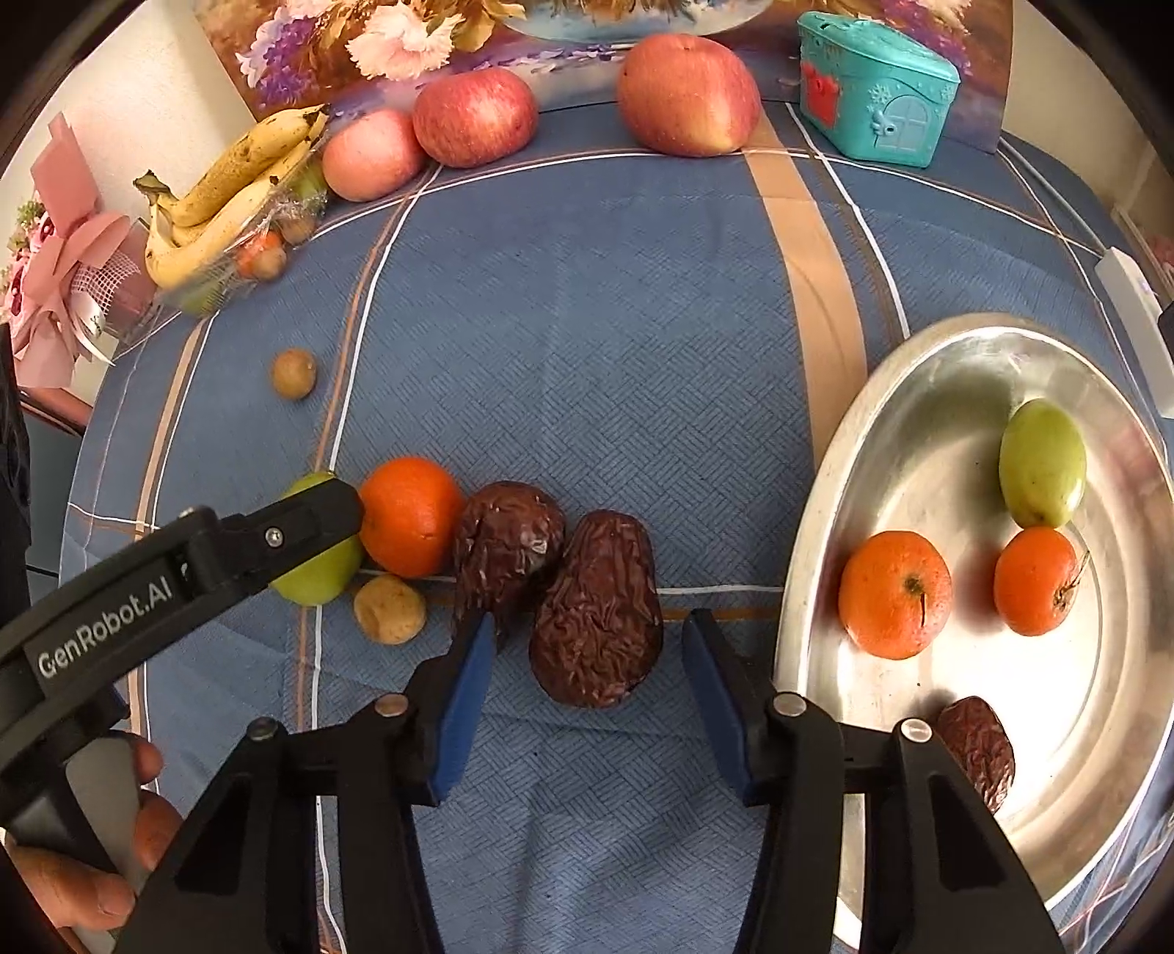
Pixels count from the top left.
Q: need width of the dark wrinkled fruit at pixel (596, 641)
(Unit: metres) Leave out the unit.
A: 0.033
